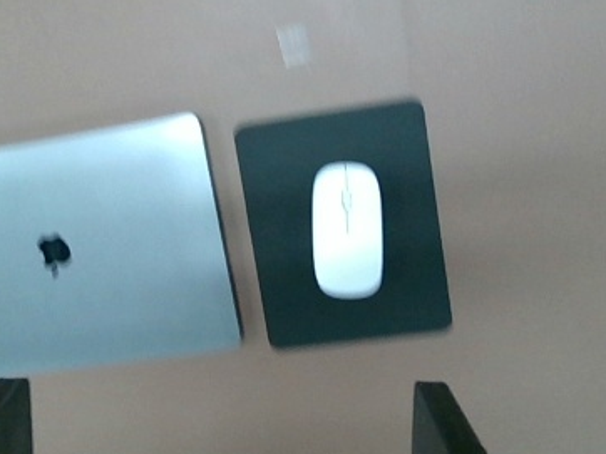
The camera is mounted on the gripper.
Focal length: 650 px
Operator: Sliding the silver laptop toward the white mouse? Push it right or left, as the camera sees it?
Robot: right
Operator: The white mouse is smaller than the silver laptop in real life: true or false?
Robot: true
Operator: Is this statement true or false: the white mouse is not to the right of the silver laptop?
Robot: false
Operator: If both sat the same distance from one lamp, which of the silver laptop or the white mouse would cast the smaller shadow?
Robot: the white mouse
